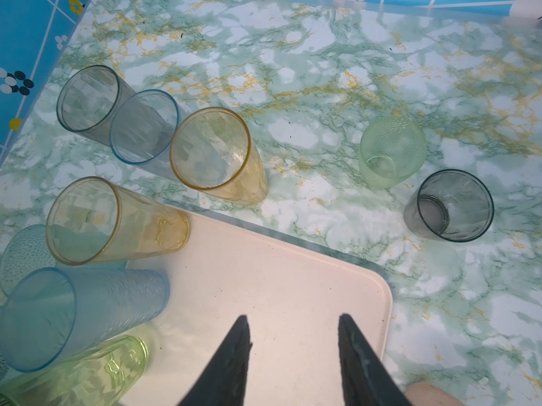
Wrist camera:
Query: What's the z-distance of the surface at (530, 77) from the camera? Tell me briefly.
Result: From where the picture was taken, the surface at (530, 77) is about 31.1 cm away.
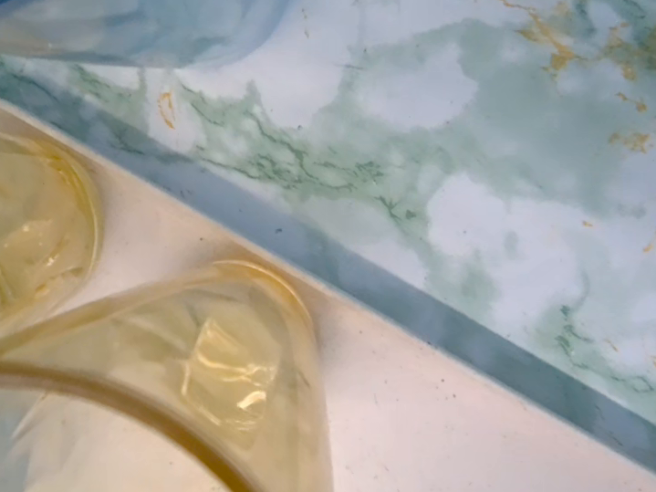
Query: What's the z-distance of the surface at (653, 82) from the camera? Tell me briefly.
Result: From where the picture was taken, the surface at (653, 82) is about 20.6 cm away.
